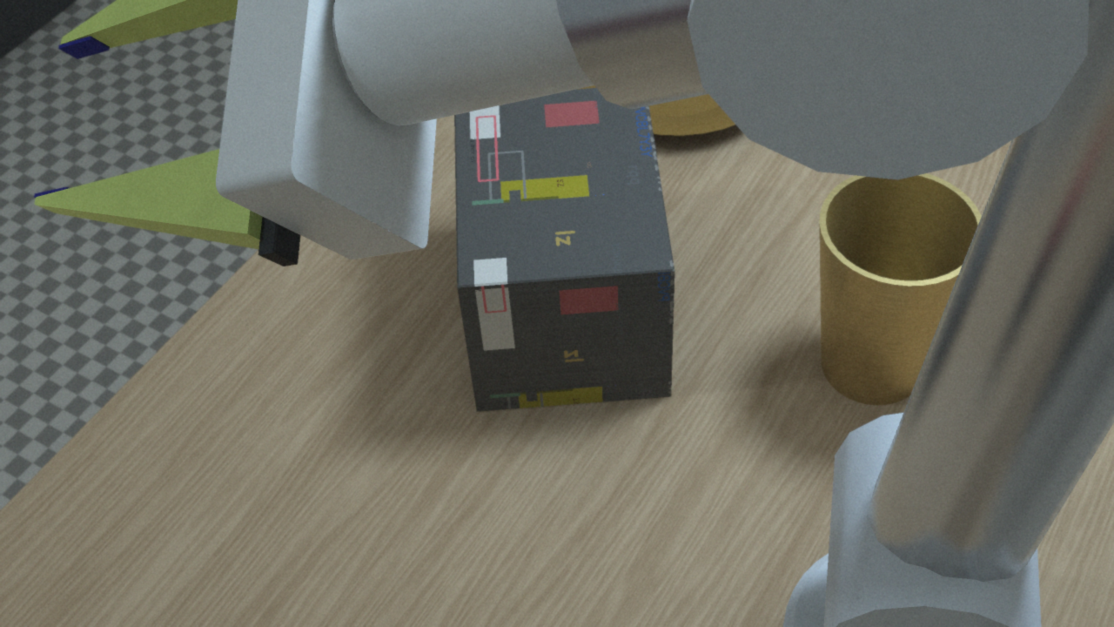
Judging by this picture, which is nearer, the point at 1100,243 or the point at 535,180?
the point at 1100,243

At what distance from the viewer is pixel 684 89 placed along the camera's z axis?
0.320m

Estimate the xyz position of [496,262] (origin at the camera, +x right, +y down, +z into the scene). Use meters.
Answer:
(-0.029, -0.024, 0.641)

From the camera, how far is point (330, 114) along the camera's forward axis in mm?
345

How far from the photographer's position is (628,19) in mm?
303

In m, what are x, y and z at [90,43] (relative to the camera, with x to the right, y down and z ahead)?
(-0.147, -0.085, 0.427)

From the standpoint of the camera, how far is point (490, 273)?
63.7cm

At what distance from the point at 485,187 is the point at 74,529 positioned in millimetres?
266

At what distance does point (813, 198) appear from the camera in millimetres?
797

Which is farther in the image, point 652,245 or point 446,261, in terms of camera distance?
point 446,261

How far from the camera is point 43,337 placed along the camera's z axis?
67.80 inches

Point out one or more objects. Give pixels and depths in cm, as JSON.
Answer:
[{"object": "box", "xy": [562, 252], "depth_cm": 64.3}]

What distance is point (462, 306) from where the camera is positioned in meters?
0.643

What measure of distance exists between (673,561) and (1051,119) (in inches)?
14.01

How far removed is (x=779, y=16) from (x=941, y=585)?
27.1 cm

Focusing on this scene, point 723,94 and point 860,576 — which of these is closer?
point 723,94

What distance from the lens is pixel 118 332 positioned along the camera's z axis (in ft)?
5.649

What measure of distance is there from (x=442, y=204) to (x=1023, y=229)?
0.488 m
